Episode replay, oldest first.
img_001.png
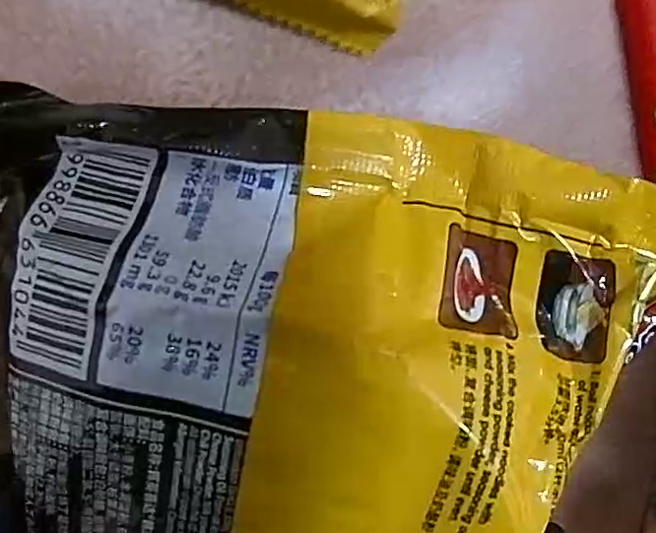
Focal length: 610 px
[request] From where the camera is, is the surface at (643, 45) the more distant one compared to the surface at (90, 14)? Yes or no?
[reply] yes
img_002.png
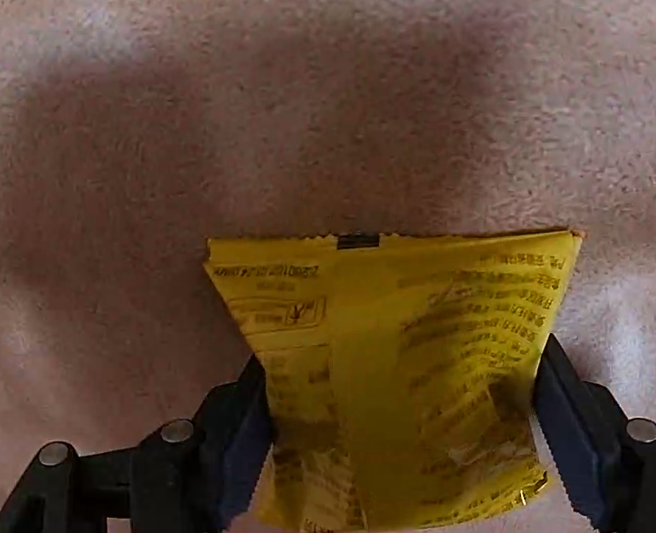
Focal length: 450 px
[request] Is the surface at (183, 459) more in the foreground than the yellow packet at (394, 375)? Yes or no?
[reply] yes
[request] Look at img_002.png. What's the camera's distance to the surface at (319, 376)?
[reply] about 9.6cm
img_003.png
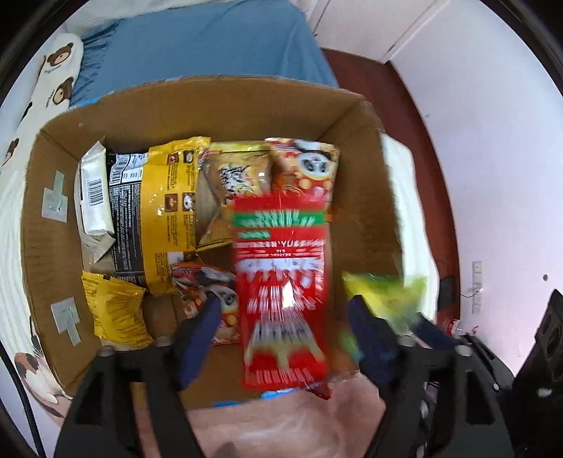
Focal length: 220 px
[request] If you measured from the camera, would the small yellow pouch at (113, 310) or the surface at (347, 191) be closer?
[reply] the small yellow pouch at (113, 310)
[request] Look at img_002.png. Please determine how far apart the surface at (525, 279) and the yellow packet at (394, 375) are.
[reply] about 3.5cm
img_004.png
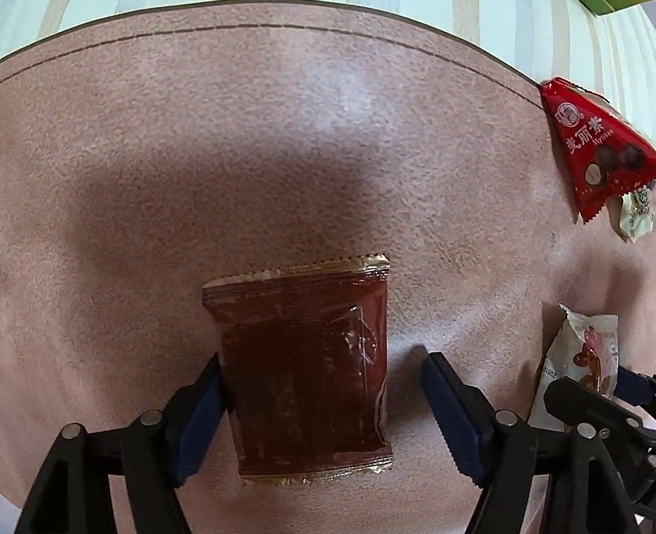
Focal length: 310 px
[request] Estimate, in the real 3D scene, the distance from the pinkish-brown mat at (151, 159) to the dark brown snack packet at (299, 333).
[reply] about 7.8cm
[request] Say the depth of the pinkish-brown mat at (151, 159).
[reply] about 8.8cm
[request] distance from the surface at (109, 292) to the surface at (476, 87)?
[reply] about 17.1cm
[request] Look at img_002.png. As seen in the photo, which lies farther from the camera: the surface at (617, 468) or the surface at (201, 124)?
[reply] the surface at (201, 124)
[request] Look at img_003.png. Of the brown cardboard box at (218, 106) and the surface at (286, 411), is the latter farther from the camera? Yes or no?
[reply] yes
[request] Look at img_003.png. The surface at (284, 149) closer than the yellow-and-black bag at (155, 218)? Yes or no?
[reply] no
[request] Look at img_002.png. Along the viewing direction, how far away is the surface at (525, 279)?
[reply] about 8.9cm
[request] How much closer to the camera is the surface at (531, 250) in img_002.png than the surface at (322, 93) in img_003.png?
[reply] 7.0cm
